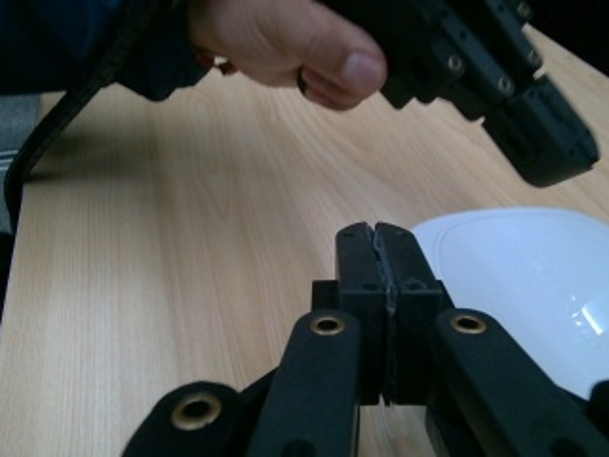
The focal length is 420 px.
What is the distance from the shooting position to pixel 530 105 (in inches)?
6.13

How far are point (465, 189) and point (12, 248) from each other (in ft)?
1.08

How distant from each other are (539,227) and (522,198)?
4.8 centimetres

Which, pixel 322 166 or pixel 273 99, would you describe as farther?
pixel 273 99

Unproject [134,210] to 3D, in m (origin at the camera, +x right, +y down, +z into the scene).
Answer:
(-0.116, -0.012, 0.293)

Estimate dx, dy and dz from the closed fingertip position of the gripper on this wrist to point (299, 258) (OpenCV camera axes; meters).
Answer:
(-0.020, 0.013, 0.160)

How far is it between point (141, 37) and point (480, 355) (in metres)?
0.22

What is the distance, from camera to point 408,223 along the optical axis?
0.30 meters

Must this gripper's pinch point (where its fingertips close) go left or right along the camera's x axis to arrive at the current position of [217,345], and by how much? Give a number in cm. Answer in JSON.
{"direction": "left", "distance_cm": 6.4}

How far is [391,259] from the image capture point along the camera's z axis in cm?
9.2

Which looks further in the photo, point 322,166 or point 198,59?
point 322,166

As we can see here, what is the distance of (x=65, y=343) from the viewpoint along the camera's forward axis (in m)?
0.23

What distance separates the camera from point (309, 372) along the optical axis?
6.2cm

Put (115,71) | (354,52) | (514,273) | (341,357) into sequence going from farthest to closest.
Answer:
(514,273) > (115,71) > (354,52) > (341,357)

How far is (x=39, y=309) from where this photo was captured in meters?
0.24

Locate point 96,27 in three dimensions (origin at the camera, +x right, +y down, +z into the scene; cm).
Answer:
(-10.6, -10.2, 21.8)

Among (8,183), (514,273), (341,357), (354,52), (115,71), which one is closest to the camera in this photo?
(341,357)

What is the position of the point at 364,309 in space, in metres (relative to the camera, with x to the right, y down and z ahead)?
(0.012, 0.016, 0.081)

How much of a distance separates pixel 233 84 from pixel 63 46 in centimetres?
19.3

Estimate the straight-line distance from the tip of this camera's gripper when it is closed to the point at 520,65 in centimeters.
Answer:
11.7

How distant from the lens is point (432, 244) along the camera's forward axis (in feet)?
0.89

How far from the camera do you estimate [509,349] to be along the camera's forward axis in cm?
6.2

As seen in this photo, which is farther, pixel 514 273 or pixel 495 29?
pixel 514 273

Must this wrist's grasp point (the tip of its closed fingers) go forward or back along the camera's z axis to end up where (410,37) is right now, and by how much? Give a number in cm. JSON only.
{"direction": "forward", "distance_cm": 4.3}

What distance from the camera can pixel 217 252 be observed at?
272mm
